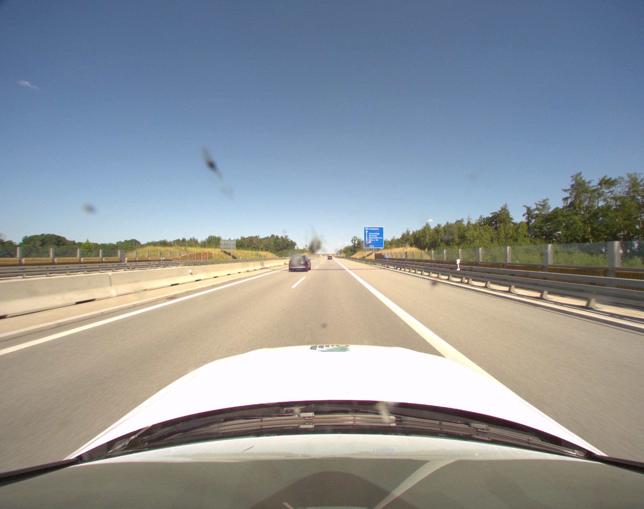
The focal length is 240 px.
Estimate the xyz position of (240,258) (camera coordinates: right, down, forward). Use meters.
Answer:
(-20.15, 1.18, 56.65)

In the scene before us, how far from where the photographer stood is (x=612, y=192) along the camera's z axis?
60410 millimetres

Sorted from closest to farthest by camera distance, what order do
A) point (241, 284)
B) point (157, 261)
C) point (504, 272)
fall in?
point (504, 272) < point (241, 284) < point (157, 261)

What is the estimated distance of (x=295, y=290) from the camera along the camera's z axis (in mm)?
10519

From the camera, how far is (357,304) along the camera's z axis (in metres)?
7.42

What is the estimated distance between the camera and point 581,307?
6.19 meters

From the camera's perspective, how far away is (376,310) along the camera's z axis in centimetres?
663

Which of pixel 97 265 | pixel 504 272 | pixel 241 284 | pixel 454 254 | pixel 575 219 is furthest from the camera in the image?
pixel 575 219

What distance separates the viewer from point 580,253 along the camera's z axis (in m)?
48.1

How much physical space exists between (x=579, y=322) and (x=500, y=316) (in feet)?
4.63

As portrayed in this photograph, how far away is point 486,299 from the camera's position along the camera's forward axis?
7958mm

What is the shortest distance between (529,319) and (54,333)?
10.2 meters

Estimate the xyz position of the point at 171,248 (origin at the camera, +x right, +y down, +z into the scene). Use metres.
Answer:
(-27.20, -0.77, 42.31)

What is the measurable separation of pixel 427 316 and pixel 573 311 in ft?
11.8

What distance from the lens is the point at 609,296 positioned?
555 cm

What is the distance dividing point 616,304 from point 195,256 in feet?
145

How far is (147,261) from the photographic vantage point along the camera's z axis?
95.5ft

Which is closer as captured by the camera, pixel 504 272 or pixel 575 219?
pixel 504 272

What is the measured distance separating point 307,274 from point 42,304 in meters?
14.3

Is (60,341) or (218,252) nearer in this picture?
(60,341)

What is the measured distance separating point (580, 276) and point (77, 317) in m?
13.0

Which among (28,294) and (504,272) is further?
(504,272)

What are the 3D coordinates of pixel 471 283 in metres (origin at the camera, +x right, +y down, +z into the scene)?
(6.90, 1.42, 11.42)
